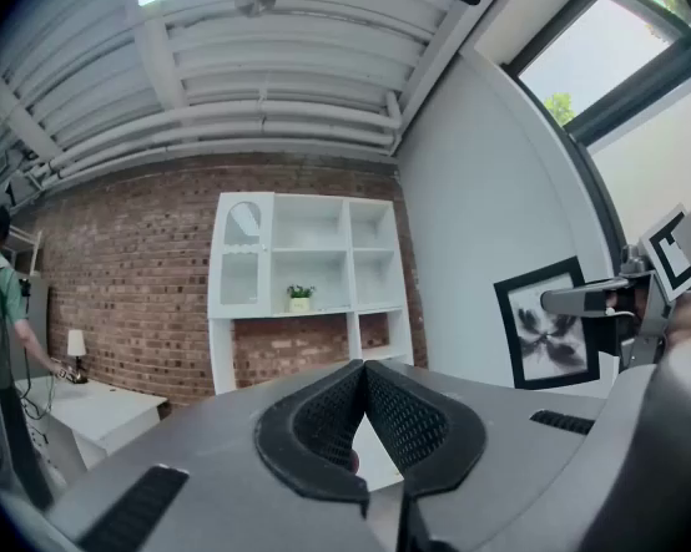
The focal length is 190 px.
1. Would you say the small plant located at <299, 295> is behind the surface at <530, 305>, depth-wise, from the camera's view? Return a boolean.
True
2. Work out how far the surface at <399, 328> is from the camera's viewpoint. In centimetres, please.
104.1 centimetres.
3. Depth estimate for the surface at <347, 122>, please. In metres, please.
1.217 metres.
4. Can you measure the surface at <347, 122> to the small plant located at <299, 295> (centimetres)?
134.3 centimetres.
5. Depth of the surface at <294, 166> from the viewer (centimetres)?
135.6 centimetres.
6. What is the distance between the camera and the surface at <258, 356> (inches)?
42.1 inches.
